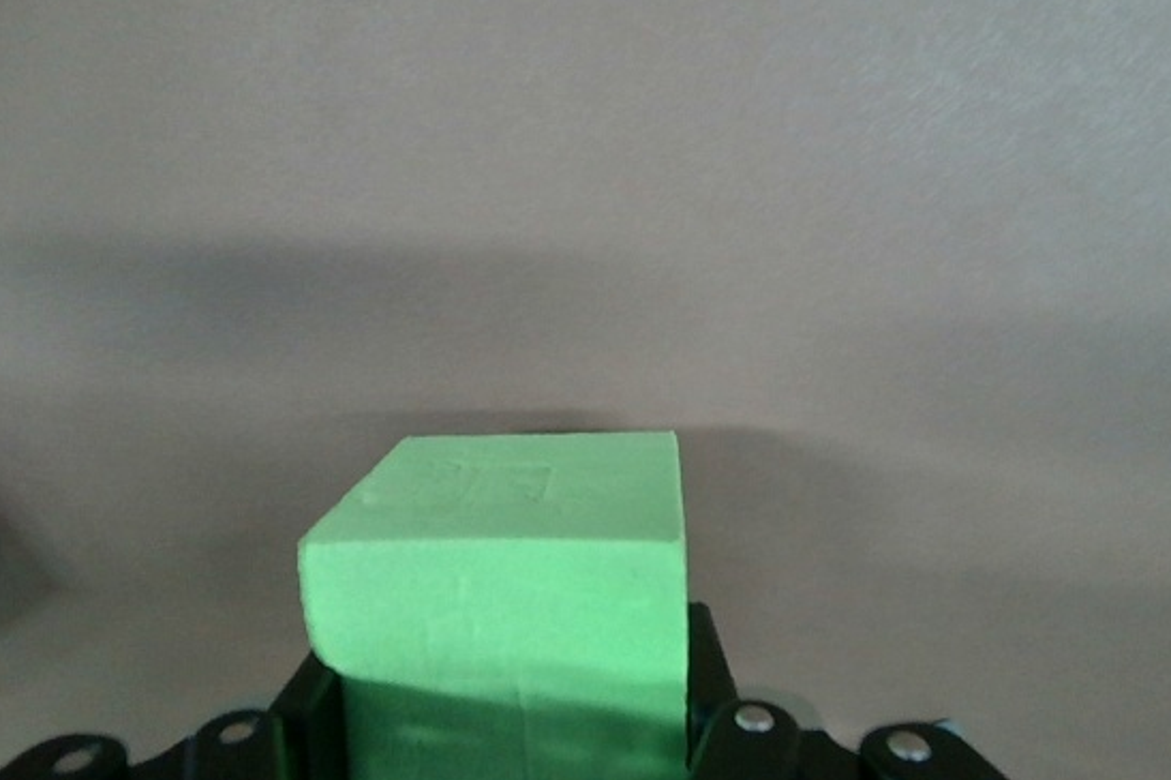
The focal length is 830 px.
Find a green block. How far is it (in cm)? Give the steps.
Location: (495, 583)
Endpoints: (312, 642), (686, 637)
Size in pixels = √((686 - 312)² + (642 - 637)²) = 374 px
Physical size ≈ 5.8 cm
Distance = focal length × physical size / size in pixels = 830 × 5.8 / 374 = 12.9 cm
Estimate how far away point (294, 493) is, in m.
0.223
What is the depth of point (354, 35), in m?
0.197
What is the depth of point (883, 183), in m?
0.192
